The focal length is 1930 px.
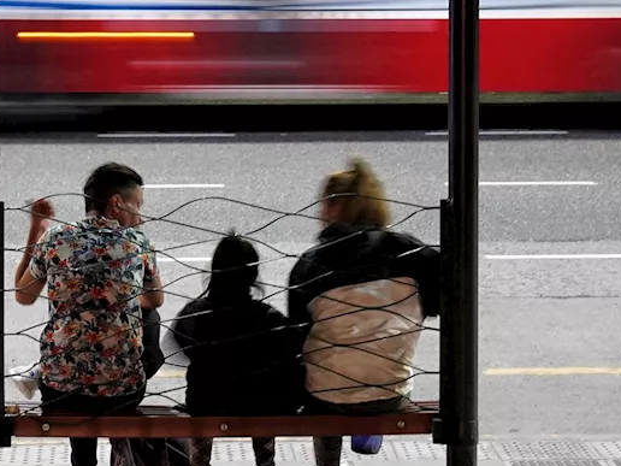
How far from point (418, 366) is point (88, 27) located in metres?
6.92

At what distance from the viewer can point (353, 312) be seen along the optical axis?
6.37 metres

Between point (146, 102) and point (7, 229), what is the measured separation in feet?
13.0

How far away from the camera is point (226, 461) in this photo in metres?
7.68

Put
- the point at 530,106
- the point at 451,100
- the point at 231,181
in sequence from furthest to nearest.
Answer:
the point at 530,106 > the point at 231,181 > the point at 451,100

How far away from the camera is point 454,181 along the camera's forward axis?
6.01 metres

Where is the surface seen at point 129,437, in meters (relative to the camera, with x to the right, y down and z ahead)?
(-0.58, 0.65, 6.17)

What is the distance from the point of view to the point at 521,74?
1570 cm

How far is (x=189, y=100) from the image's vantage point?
51.3ft

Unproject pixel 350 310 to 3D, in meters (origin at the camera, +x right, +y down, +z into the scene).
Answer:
(0.13, 0.25, 6.35)

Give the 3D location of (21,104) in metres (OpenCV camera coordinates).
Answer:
(-2.51, -1.12, 16.62)

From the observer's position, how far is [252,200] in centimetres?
1335

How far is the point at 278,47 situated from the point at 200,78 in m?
0.68

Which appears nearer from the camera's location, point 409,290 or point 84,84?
point 409,290

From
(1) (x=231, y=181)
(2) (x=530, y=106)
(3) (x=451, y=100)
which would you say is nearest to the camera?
(3) (x=451, y=100)

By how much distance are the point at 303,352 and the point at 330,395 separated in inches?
6.5

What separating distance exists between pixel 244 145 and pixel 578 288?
17.4 ft

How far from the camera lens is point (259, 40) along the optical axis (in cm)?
1546

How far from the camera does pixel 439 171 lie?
14.6m

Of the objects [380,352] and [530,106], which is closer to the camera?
[380,352]

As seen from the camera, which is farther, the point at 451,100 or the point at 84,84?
the point at 84,84

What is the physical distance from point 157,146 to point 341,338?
9366mm

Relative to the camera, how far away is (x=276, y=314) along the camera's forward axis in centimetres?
642
